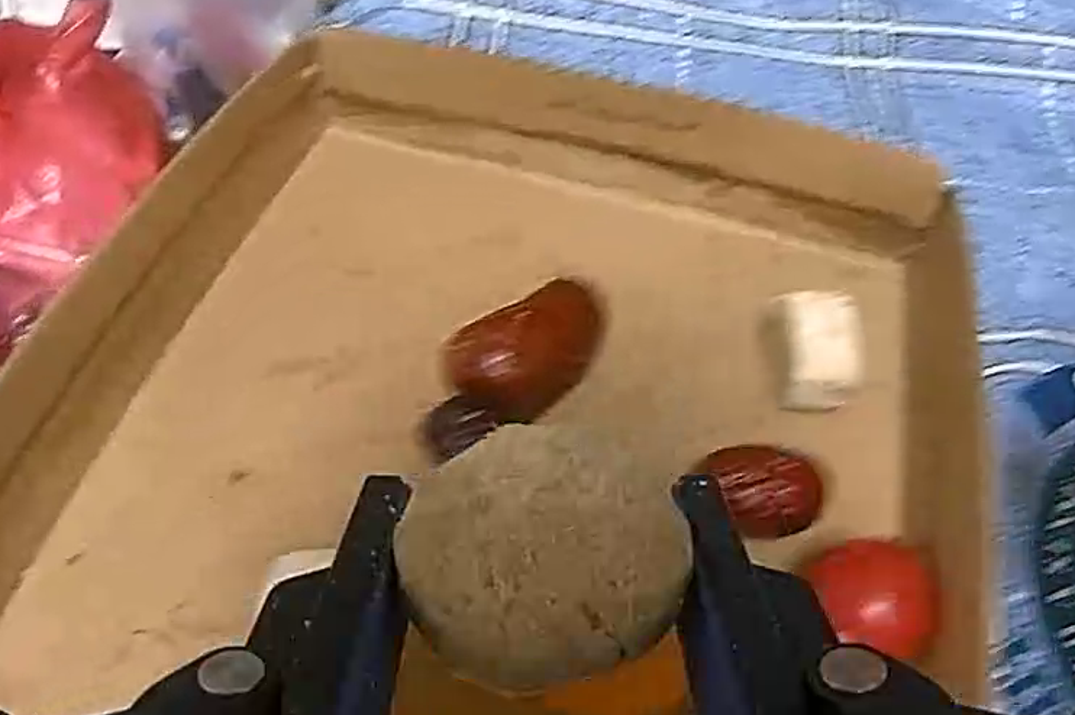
Pushed sideways the long way to the frame's border, which border does the pale chunk hit, left or right?

left

If I want a cropped picture showing the brown kiwi without the tomato near (x=875, y=597), should I cut from the left or right side?

right

To swap the pale chunk and the brown kiwi, which way should someone at the camera slide the brown kiwi, right or left?

right

Reading the image line by line, starting at the top like a page of text, which of the brown kiwi or the pale chunk comes later?

the brown kiwi

